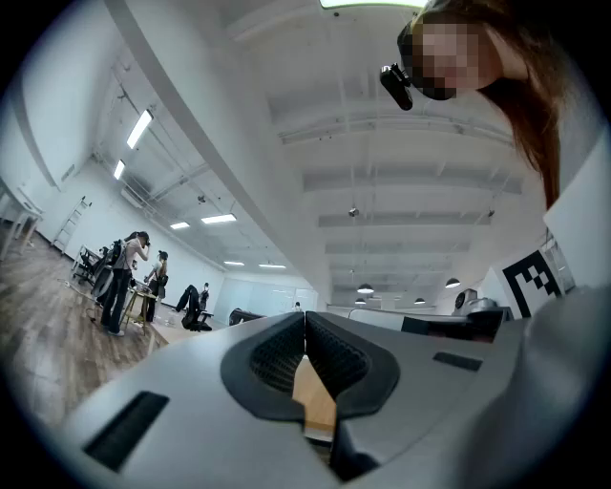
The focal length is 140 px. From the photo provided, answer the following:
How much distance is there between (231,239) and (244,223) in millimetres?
1591

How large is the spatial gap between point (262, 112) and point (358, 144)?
161.9 cm

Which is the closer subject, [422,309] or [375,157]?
[375,157]

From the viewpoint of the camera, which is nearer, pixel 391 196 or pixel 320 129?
pixel 320 129

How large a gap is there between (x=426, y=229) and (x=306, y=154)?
404.1cm

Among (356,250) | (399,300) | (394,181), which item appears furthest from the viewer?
(399,300)

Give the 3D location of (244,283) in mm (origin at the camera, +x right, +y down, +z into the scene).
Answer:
(-2910, 1995, 6628)

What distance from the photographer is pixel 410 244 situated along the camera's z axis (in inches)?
174.82

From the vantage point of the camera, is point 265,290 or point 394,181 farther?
point 265,290

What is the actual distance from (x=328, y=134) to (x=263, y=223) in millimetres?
1693

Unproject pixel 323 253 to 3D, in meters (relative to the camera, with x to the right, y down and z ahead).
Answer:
(0.696, 0.399, 5.204)

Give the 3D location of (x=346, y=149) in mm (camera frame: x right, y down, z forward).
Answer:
(740, -1648, 2222)

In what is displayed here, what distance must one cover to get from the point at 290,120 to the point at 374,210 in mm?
2807

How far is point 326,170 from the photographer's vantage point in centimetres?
268.9

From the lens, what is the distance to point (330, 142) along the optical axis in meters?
2.157

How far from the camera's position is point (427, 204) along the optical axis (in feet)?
9.417

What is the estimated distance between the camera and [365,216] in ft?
11.957

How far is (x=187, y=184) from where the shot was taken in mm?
3101

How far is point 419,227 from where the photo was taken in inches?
140.87

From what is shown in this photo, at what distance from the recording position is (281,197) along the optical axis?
2190 millimetres

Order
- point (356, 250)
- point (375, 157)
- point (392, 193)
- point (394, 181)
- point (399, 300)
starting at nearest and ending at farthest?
1. point (375, 157)
2. point (394, 181)
3. point (392, 193)
4. point (356, 250)
5. point (399, 300)

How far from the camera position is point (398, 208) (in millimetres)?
3212

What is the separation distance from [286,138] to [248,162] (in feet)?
3.493
